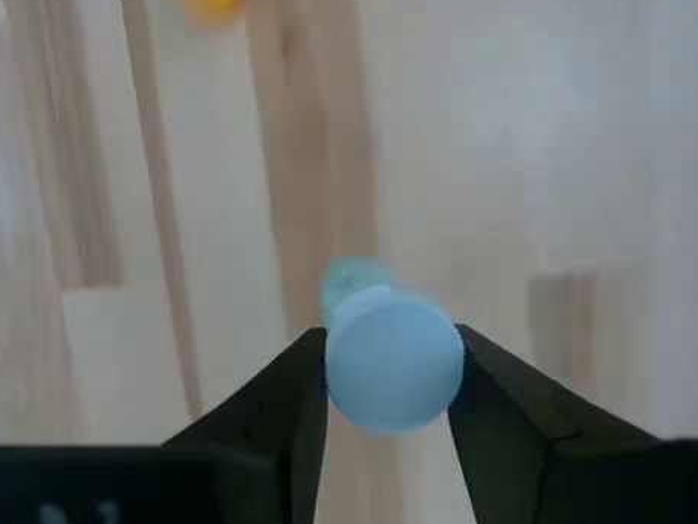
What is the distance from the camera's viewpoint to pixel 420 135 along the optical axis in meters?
0.170

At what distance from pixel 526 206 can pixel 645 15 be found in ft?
0.235

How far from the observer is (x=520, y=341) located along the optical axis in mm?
178

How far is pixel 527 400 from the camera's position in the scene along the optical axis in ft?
0.233

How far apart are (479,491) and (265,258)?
0.116 metres

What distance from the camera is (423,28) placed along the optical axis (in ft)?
0.542

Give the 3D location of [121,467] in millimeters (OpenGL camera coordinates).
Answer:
(-16, -15, -35)

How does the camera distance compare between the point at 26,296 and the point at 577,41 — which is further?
the point at 26,296

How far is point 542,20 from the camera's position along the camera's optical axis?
0.163 metres

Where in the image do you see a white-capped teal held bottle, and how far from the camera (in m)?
[386,349], 0.084 m

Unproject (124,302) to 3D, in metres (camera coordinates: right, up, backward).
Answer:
(-0.085, -0.015, -0.184)

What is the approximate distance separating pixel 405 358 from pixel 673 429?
152 mm

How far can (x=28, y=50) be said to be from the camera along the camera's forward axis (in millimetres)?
172

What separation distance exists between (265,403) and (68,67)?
6.43 inches

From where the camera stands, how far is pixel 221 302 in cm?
18.2

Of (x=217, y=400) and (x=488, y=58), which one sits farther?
(x=217, y=400)

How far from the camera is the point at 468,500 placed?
0.188 metres
